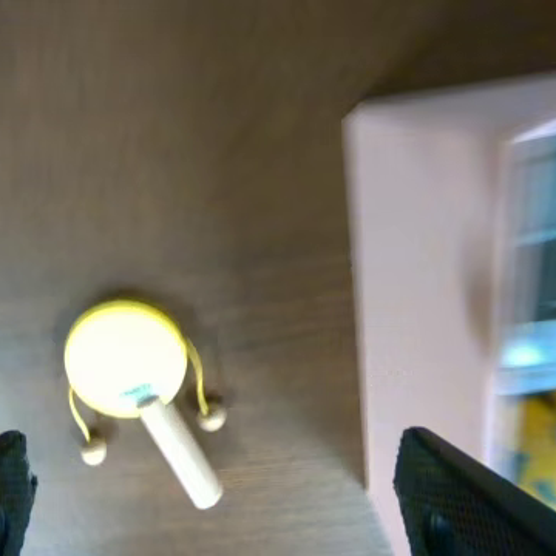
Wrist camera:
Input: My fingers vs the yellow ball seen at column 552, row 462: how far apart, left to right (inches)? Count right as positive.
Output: 5
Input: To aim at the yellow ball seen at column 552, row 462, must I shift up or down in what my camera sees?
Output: down
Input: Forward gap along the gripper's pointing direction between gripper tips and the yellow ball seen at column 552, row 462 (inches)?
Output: 2
